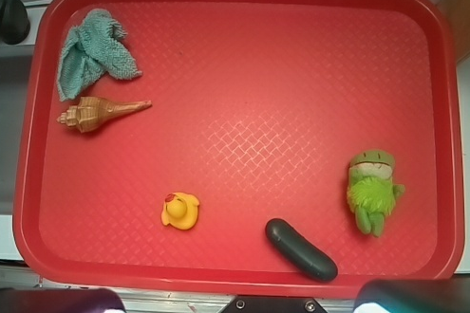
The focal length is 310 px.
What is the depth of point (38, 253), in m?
0.285
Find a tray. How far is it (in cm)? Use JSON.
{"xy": [245, 23], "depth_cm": 31.4}
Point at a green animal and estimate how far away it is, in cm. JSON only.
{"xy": [372, 191], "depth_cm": 26.1}
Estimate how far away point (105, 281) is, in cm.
27.9
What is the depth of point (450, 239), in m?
0.279
